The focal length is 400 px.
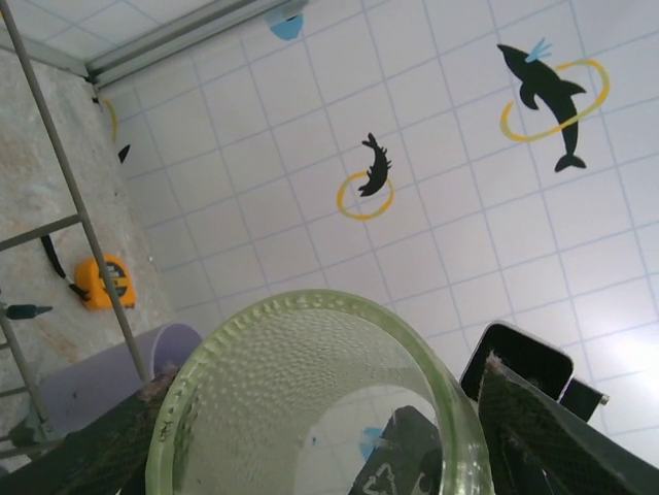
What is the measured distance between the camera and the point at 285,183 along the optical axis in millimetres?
579

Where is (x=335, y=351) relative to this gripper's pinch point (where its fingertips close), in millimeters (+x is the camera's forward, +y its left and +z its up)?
(7, 0, 7)

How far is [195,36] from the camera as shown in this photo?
0.539 meters

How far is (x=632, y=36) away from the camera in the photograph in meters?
0.487

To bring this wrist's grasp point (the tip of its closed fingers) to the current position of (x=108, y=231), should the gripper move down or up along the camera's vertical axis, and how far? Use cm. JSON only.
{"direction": "up", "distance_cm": 5.4}

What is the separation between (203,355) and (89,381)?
0.278m

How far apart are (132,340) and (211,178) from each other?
39.5cm

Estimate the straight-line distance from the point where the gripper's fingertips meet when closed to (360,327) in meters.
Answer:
0.016

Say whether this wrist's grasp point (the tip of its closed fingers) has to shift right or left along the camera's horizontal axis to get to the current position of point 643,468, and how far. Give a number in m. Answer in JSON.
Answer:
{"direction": "right", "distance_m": 0.042}

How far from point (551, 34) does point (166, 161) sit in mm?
548

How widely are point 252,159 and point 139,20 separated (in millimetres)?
222

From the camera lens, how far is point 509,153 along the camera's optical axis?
529 mm

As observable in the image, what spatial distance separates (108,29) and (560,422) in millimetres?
624

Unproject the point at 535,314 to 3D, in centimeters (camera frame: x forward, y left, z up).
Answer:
(55.7, -28.8, -8.9)

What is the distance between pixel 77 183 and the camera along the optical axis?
1.482 feet

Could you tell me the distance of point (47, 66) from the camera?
1.516ft

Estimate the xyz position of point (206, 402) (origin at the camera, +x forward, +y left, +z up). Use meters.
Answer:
(0.090, 0.027, -0.034)

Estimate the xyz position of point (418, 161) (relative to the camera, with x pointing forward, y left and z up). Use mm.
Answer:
(548, -123, 119)

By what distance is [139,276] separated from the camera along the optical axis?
0.504m

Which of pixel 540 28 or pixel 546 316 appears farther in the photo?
pixel 546 316

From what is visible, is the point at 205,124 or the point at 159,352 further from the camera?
the point at 205,124

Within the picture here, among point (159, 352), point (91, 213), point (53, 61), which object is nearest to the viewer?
point (159, 352)

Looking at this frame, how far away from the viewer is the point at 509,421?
7.3 centimetres

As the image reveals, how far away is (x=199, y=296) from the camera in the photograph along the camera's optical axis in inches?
24.53

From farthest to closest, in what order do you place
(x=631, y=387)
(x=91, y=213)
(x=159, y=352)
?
(x=631, y=387) → (x=91, y=213) → (x=159, y=352)

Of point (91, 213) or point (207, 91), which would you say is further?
point (207, 91)

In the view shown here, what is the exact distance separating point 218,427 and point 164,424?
0.020m
